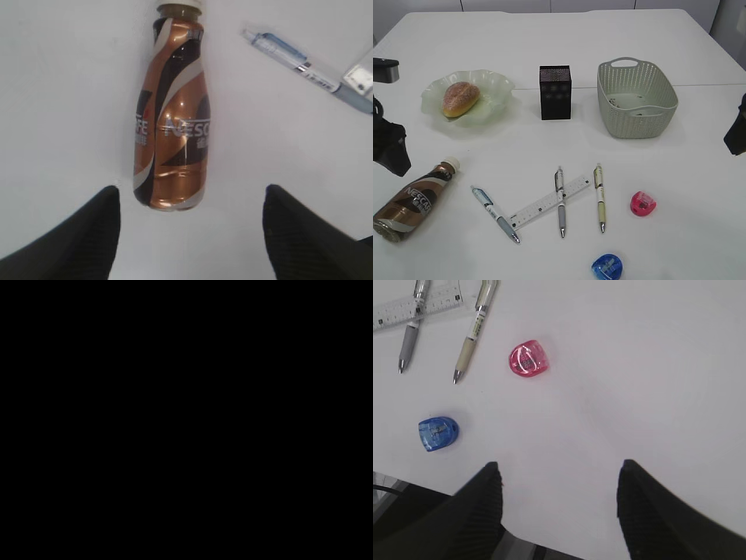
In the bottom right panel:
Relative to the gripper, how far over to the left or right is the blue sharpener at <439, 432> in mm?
left: 131

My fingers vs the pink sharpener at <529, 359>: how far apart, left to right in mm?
left: 28

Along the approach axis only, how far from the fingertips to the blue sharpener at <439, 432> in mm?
189

